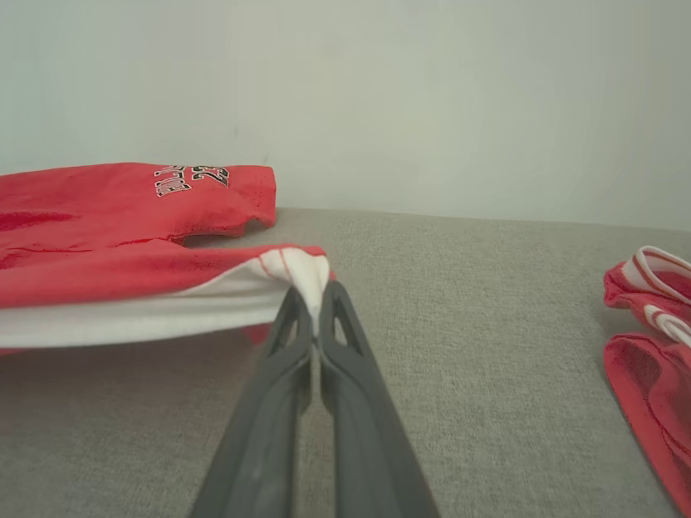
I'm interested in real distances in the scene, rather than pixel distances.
What distance separates the spot at (336, 77) from the spot at (49, 73)? Tell me briefly.
Answer:
My estimate is 34.8 cm.
What's the straight distance from the spot at (443, 164) over to the spot at (151, 183)? Tell me briefly.
Answer:
Best guess: 32.4 cm.
Along the optical axis, what's the offset from the spot at (434, 424) to the spot at (5, 119)? Tell me briefly.
Answer:
33.8 cm.
Give the depth of the spot at (151, 183) relative to the camera. Tell me briefly.
Answer:
Close to 33.4 cm.
What's the range from the camera to the spot at (336, 77)? Tell me briefly.
Answer:
46.3 cm from the camera.
Can you tell how much farther the camera is from the spot at (49, 73) than from the spot at (132, 232)? Tell me briefly.
Answer:
19.8 cm.
